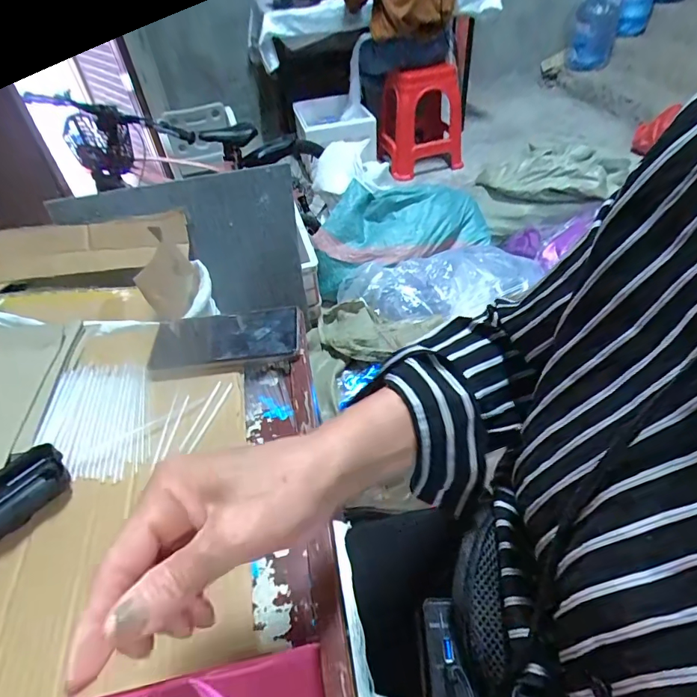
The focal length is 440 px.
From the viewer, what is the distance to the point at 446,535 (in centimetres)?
50.0

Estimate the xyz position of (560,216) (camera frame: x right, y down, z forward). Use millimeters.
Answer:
(812, -506, 1690)

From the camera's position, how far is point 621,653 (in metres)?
0.19

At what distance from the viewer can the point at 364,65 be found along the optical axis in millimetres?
2250

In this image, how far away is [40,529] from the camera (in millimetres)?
383

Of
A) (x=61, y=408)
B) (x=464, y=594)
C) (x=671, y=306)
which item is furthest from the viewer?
(x=61, y=408)

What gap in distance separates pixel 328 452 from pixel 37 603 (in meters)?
0.32

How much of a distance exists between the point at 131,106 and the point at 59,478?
2322 millimetres

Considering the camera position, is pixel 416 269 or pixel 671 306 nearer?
pixel 671 306

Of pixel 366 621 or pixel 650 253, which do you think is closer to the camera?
pixel 650 253

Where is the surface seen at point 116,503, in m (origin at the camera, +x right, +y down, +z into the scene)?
(-0.209, 0.140, 0.398)

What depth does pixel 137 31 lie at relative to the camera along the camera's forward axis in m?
1.58

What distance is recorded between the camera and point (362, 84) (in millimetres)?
2333

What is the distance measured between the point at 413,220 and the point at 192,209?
2.738 feet

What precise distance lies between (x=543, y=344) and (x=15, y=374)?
1.778ft

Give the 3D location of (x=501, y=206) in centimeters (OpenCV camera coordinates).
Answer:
(59.6, -55.2, 172.0)

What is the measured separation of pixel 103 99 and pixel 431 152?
1695 mm

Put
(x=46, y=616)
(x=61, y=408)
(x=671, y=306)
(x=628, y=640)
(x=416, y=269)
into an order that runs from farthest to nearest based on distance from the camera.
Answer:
(x=416, y=269) → (x=61, y=408) → (x=46, y=616) → (x=671, y=306) → (x=628, y=640)

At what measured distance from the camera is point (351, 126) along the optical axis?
237.3cm

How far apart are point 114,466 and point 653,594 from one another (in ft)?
1.35

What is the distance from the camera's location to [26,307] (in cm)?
81.8

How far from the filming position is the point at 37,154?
1.60 m

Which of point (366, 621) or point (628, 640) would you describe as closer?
point (628, 640)
